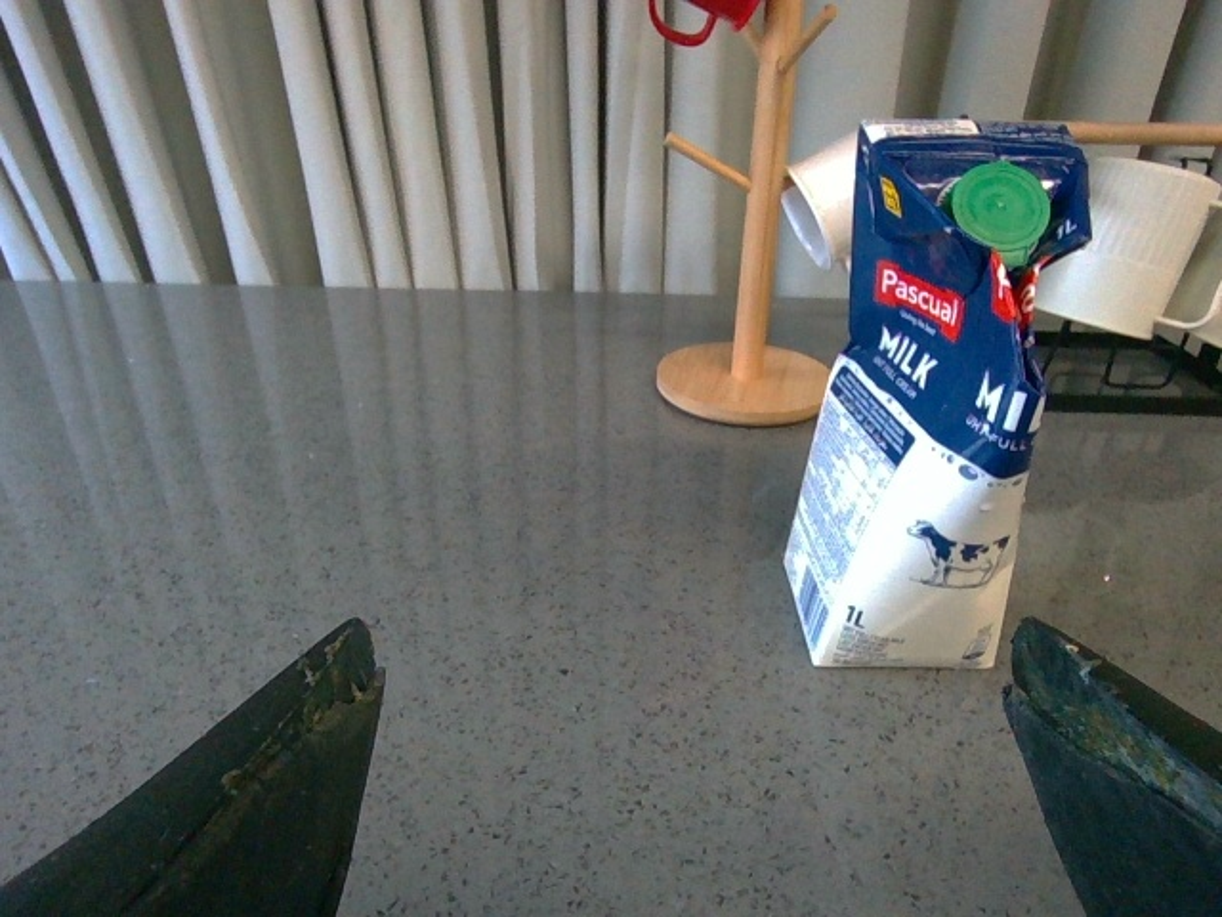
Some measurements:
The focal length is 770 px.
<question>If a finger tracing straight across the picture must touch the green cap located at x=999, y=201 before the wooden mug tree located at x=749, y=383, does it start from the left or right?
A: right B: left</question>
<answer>A</answer>
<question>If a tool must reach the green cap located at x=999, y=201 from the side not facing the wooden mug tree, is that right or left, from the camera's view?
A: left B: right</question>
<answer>B</answer>
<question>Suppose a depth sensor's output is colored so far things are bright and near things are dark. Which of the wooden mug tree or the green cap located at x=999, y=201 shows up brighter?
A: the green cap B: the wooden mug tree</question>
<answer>B</answer>
